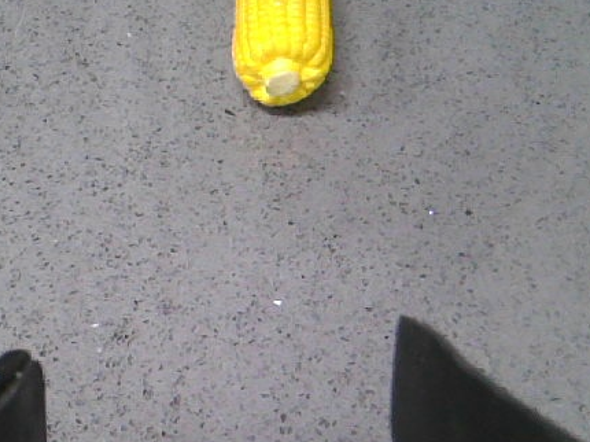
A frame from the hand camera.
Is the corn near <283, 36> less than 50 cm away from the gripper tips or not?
yes
